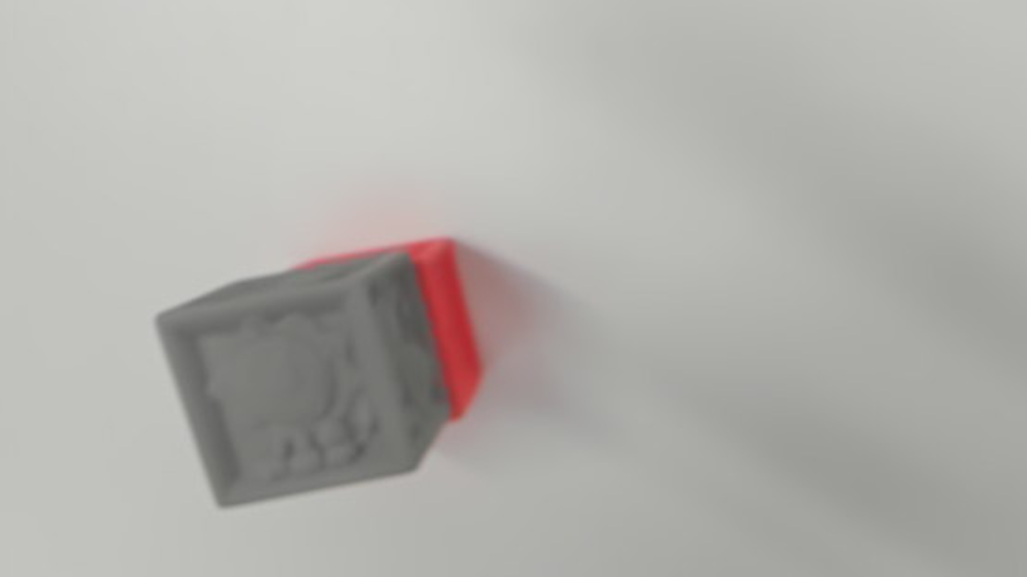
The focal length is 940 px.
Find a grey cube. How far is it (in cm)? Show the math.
Pixel: (306, 369)
Edges: (184, 406), (436, 353)
Size in pixels = √((436 - 184)² + (406 - 353)²) = 258 px
Physical size ≈ 7.1 cm
Depth = focal length × physical size / size in pixels = 940 × 7.1 / 258 = 25.9 cm
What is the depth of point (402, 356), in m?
0.256
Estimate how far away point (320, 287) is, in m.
0.237
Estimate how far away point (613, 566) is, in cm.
37.1
